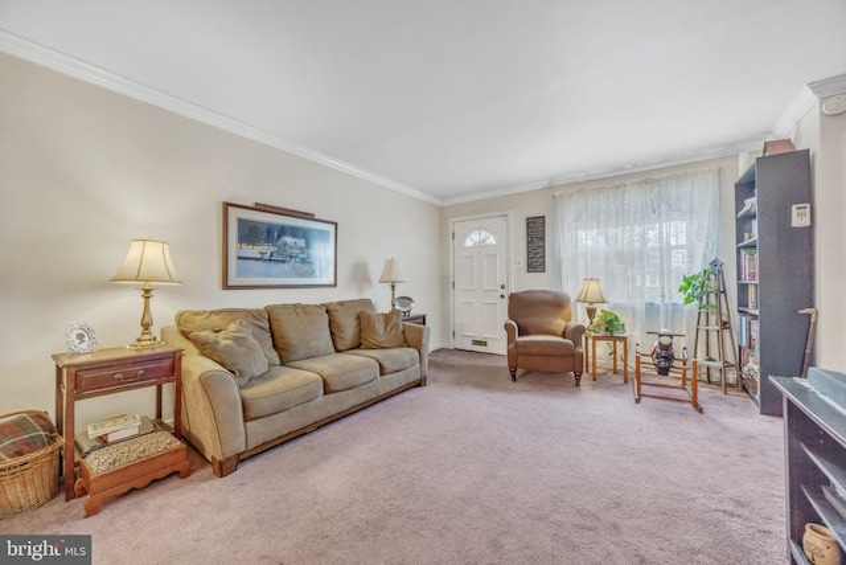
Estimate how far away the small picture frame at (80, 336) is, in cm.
186.2
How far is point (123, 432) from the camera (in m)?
1.867
